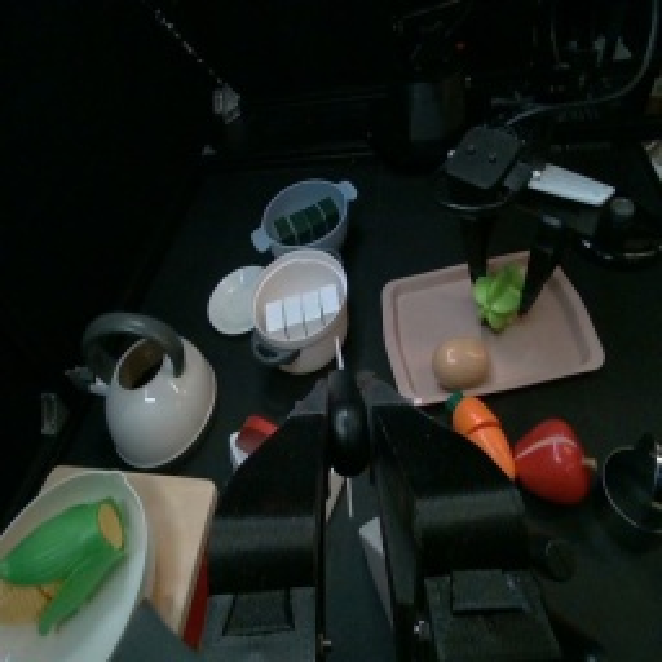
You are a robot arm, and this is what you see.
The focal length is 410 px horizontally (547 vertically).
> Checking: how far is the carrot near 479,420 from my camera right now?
37.3 cm.
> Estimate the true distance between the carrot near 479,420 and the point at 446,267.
21.0 cm.
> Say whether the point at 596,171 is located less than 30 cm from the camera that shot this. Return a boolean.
False
